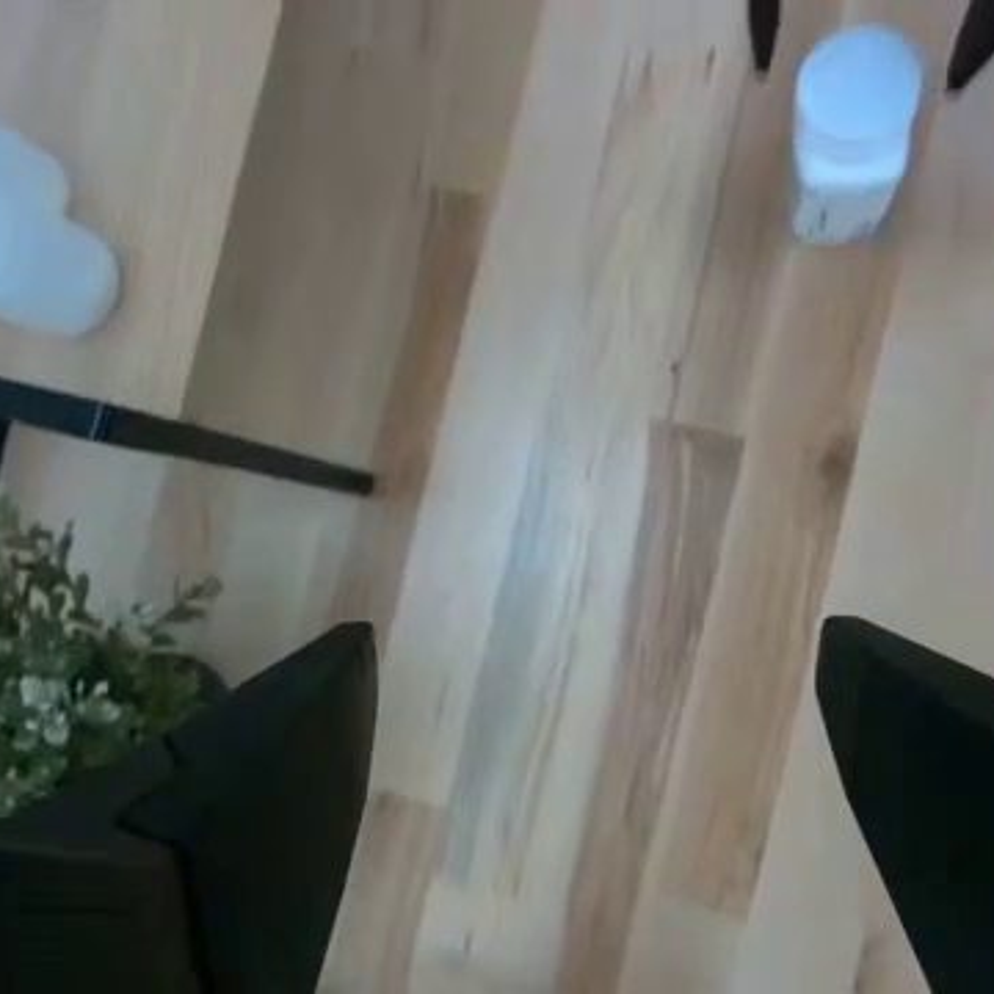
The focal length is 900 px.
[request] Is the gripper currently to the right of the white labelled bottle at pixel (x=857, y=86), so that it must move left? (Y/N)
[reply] N.
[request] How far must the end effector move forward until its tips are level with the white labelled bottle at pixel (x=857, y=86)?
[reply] Roughly 0.220 meters.
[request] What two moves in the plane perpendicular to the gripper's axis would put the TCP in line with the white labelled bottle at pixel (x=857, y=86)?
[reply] 0.100 meters right; 0.085 meters up.
